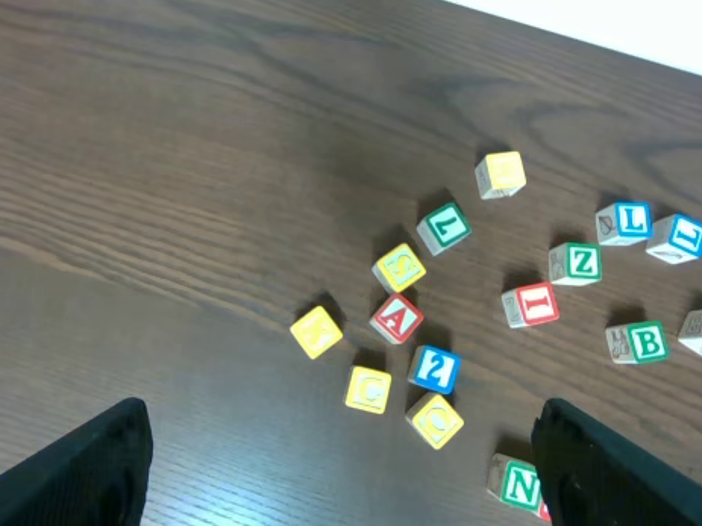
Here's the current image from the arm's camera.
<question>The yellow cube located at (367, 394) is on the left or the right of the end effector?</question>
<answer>Right.</answer>
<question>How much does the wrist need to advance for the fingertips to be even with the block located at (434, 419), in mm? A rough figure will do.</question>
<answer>Around 207 millimeters.</answer>
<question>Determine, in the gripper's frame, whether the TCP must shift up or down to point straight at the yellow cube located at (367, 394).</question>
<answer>Down.</answer>
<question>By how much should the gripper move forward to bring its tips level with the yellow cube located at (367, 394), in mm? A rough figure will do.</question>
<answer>Around 215 millimeters.</answer>
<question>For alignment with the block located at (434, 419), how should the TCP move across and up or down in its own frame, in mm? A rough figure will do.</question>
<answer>72 millimeters to the right and 202 millimeters down.</answer>
